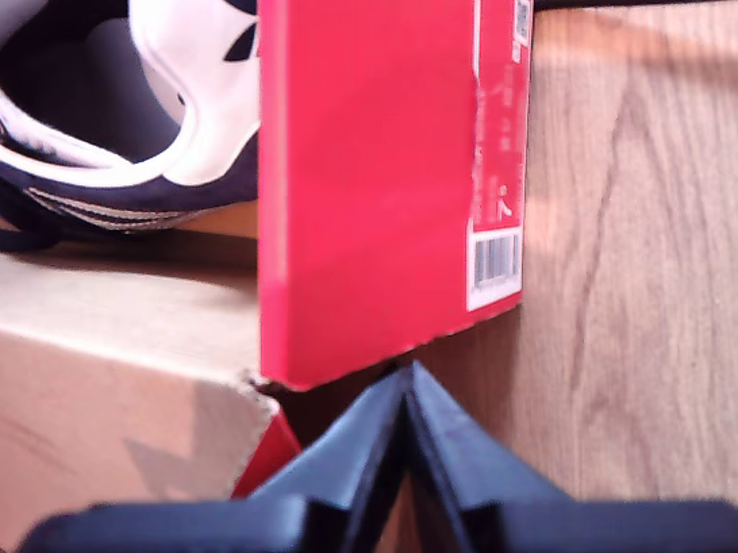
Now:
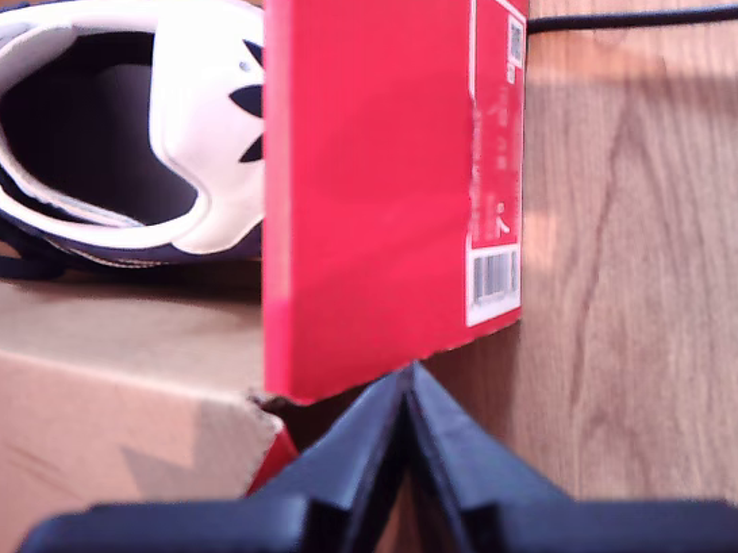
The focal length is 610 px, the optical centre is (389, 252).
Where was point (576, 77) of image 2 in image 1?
[577, 57]
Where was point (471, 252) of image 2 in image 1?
[472, 235]
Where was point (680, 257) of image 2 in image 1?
[682, 240]
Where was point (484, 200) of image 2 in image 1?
[487, 183]
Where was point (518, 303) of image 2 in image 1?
[519, 287]
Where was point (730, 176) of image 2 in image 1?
[734, 158]
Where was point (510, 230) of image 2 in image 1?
[512, 213]
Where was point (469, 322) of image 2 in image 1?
[470, 307]
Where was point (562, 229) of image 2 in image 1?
[563, 212]
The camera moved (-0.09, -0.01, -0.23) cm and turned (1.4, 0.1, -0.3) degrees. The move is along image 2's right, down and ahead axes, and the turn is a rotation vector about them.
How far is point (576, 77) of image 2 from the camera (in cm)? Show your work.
In image 1: (577, 57)
Lens distortion: small
Without the rotation = (577, 57) rotated by (-1.4, -0.1, 0.3) degrees = (575, 74)
Shift in y = 74 − 77 = -3 px, too small to triangulate
Estimated depth ≈ 18.5 cm
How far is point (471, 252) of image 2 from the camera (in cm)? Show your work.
In image 1: (472, 235)
Lens distortion: small
Without the rotation = (472, 235) rotated by (-1.4, -0.1, 0.3) degrees = (471, 250)
Shift in y = 250 − 252 = -2 px, too small to triangulate
Estimated depth ≈ 15.4 cm
